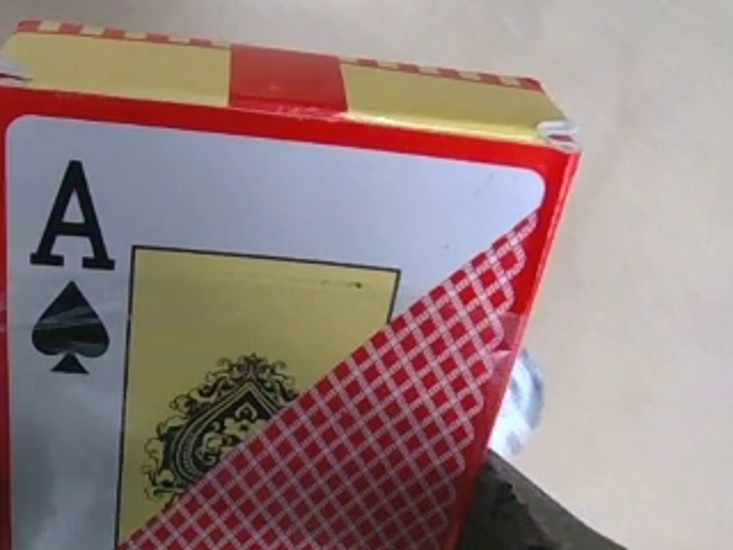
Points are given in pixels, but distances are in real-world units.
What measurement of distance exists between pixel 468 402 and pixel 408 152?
0.114 ft

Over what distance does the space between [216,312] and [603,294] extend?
170 mm

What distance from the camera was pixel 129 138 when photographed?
103 mm

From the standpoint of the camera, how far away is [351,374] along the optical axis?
0.120 m

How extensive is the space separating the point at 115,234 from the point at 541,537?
56mm

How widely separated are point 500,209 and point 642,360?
0.609 ft

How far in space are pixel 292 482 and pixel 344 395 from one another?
15 mm

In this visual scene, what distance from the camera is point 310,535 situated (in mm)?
132

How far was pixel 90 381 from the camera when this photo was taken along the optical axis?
11.7cm

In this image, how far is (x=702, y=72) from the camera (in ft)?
0.810

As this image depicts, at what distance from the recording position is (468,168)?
10.8 cm

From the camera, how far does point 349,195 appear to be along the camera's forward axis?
0.108 metres

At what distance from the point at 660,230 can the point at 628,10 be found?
0.063 meters

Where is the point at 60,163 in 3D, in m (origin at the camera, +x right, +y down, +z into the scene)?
(-0.033, -0.012, 0.103)

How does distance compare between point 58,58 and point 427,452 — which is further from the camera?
point 427,452

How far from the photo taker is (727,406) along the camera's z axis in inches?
12.27

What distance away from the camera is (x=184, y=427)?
12.2 cm

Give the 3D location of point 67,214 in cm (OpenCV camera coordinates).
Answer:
(-3.3, -0.7, 10.6)

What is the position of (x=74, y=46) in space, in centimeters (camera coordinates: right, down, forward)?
(-3.3, -2.6, 10.9)
